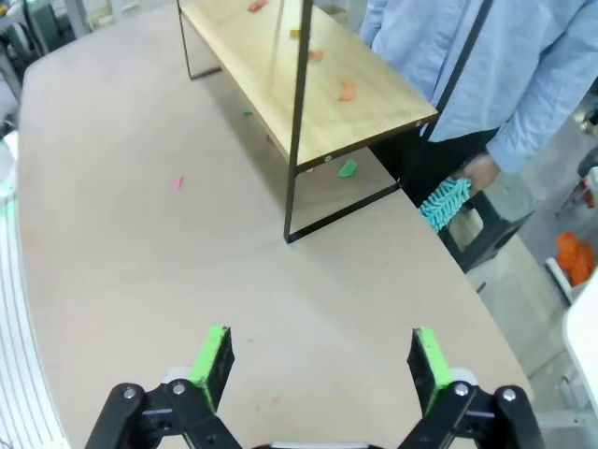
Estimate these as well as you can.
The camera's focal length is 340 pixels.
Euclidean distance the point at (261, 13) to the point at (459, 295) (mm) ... 514
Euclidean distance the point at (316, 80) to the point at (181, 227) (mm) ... 267
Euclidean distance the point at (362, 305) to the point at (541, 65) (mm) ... 492
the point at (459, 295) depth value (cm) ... 43.4
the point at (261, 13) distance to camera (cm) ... 44.6
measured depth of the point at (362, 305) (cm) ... 42.1
